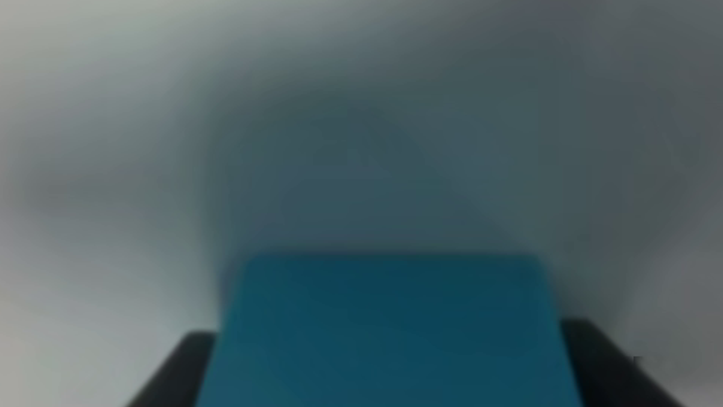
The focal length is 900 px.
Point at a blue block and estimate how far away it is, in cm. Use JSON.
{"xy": [368, 376], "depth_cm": 9.8}
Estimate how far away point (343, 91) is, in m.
0.111
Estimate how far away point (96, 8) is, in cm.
10.9
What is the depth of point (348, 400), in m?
0.095
